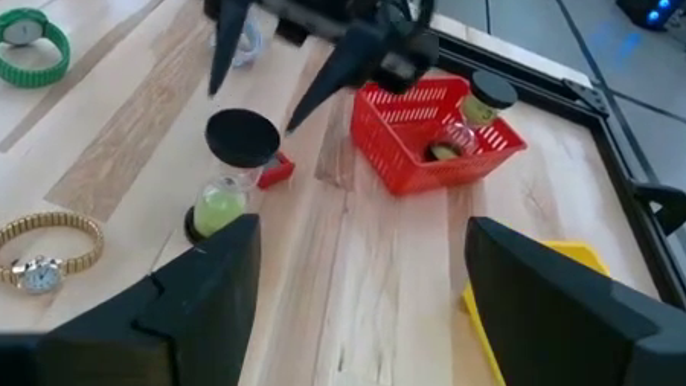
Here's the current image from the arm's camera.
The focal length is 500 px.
Operator: For the next grasp on the black round disc at (x=241, y=131), shift left or shift right?
Robot: Left.
Operator: Looking down the gripper's axis, how far ahead of the tips is the black round disc at (x=241, y=131)? Round it.
Robot: 8in.
